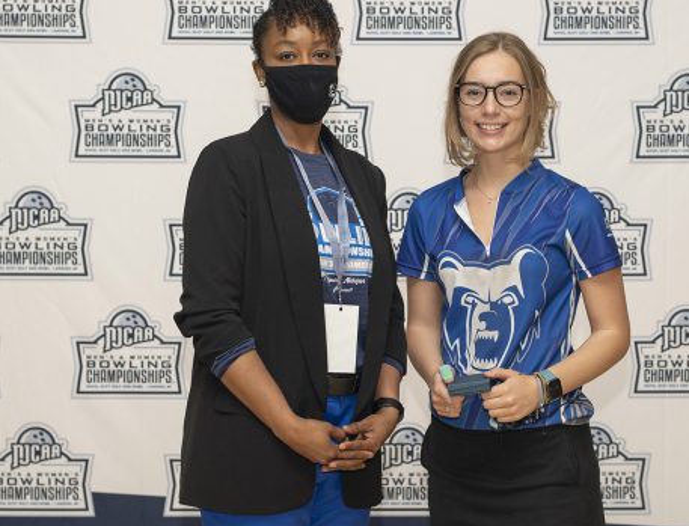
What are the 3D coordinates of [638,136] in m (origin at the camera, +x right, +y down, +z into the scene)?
(0.97, -0.42, 2.98)

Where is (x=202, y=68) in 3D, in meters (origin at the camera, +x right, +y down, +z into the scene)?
(-0.46, -0.63, 3.01)

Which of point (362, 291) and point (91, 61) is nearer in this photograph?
point (362, 291)

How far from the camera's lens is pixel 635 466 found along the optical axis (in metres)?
3.03

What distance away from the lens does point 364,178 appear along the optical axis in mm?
2016

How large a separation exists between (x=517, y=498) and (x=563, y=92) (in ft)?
5.33

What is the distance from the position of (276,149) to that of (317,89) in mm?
148

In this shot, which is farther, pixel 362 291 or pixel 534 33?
pixel 534 33

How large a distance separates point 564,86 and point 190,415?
5.73ft

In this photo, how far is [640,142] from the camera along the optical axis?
9.77ft

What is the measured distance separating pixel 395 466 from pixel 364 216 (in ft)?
4.54

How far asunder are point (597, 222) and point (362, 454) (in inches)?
25.8

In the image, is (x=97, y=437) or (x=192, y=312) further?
(x=97, y=437)

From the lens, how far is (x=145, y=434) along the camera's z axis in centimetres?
309

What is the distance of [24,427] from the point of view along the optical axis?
309 centimetres

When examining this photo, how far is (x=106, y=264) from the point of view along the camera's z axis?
121 inches

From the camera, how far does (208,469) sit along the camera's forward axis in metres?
1.81

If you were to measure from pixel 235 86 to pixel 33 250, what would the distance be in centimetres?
85

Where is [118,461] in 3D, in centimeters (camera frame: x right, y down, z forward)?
(-74, 65, 309)

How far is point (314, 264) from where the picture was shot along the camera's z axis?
5.93ft

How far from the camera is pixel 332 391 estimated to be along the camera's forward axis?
1.84 metres
